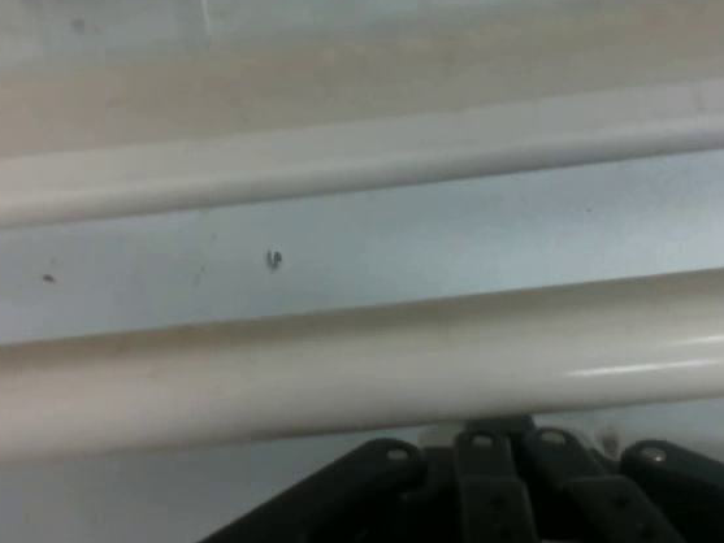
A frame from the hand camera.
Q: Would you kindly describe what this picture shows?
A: The picture shows a close view of smooth cream bars running across a pale grey, slightly marked surface, with part of a black gripper at the bottom edge.
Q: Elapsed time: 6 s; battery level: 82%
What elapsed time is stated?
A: 6 s
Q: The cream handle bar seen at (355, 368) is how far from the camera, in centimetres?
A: ~13.7 centimeters
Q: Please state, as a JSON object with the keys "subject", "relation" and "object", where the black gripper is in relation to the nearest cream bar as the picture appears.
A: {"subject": "black gripper", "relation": "below", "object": "nearest cream bar"}
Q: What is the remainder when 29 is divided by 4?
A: The remainder is 1.
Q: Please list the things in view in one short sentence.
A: Cream bars, a pale grey surface with small dark marks, and a black gripper are in view.
